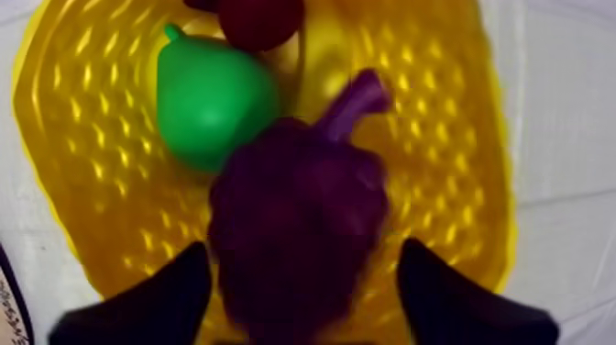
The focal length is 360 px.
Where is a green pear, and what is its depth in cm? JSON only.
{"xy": [212, 102], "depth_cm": 15.6}
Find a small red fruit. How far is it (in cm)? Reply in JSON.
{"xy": [260, 19], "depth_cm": 16.0}
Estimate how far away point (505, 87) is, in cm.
23.1
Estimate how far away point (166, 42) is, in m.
0.167
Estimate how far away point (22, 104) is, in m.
0.096
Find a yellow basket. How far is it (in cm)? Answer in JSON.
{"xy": [441, 138], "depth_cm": 17.5}
